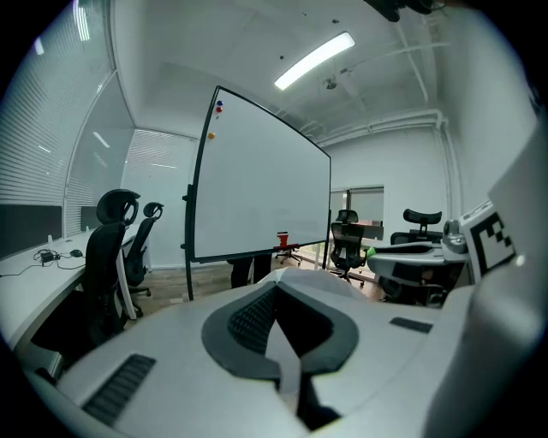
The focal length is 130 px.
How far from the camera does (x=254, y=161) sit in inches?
26.24

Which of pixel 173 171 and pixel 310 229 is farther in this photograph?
pixel 173 171

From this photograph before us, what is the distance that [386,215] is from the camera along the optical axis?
1.894 metres

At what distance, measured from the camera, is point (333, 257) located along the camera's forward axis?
1.910 metres

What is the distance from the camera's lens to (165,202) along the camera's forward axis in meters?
1.823

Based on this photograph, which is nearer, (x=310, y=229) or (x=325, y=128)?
(x=310, y=229)

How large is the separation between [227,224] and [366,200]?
2.677 meters

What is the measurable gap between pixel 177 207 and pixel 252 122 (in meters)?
2.088

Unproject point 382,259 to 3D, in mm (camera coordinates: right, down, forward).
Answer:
(135, 51, 130)

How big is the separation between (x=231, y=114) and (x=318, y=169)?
32.32 inches

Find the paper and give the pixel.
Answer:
(287,354)

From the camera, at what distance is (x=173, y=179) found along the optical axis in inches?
73.26

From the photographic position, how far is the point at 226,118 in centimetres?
53.4

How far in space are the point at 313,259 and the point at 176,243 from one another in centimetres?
302.0

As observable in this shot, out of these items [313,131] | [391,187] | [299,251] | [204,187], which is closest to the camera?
[204,187]

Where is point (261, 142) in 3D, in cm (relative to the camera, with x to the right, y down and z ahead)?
(-7.2, -44.5, 68.4)

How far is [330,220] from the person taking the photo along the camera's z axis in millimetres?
1274

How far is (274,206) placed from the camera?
0.775 meters
